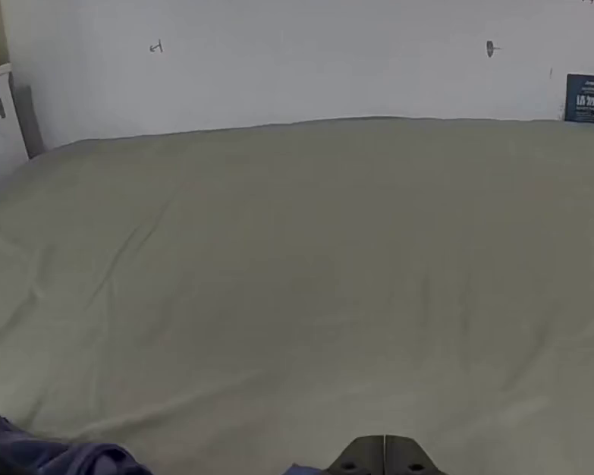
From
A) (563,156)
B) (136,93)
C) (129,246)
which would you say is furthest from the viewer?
(136,93)

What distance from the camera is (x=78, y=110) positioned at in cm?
142.9

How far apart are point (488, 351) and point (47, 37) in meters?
1.684

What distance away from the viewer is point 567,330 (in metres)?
0.333

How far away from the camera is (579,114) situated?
99.7cm

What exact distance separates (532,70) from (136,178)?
40.42 inches

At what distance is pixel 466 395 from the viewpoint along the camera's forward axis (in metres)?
0.301

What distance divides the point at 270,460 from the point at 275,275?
23.6 centimetres

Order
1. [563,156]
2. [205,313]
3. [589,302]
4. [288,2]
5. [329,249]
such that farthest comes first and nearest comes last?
[288,2]
[563,156]
[329,249]
[205,313]
[589,302]

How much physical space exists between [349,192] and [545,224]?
11.84 inches

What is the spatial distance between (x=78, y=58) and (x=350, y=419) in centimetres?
151.4

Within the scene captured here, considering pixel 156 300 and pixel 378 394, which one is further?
pixel 156 300

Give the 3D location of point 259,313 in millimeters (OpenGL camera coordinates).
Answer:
(-40, -77, -437)

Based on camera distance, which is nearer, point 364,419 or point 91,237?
point 364,419

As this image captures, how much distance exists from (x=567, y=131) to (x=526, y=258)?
619 mm

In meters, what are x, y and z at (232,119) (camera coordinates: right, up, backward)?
(-0.205, 0.357, -1.293)

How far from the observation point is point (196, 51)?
122.0cm

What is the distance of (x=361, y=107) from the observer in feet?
3.845

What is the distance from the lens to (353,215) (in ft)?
1.969

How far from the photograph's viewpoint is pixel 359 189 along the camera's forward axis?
2.228 ft

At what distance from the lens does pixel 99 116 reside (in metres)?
1.416

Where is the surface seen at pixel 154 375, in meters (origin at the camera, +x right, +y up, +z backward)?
(-0.136, -0.124, -0.378)

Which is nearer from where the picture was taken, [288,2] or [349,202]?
[349,202]
